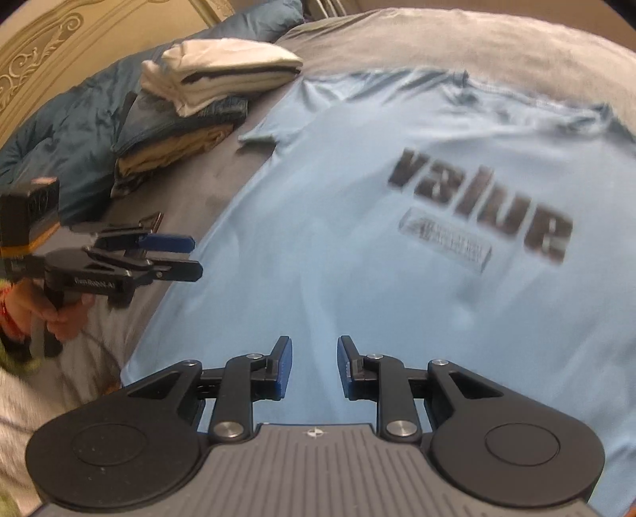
(1) What's the z-distance of pixel (327, 204) from the camera?
Solution: Approximately 28 cm.
(2) I need to know which of pixel (495, 341) and pixel (360, 394) is farther from the camera.
Solution: Pixel (495, 341).
(3) distance camera pixel (329, 331)
Solution: Approximately 22 cm.
(4) Judging by depth only, is pixel (117, 63) nearer to the viewer than pixel (299, 411)?
Solution: Nope.
(5) Camera-to-pixel (524, 266) range?
Solution: Approximately 18 cm.
